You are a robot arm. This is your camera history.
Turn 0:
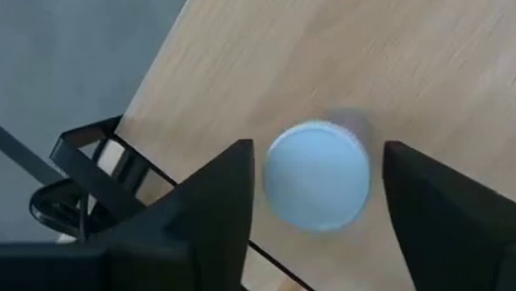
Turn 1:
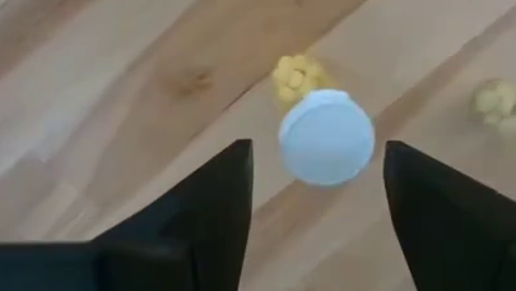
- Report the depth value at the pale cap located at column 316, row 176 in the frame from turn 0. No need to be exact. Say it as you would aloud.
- ten centimetres
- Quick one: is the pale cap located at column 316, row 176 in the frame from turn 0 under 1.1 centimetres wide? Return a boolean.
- false
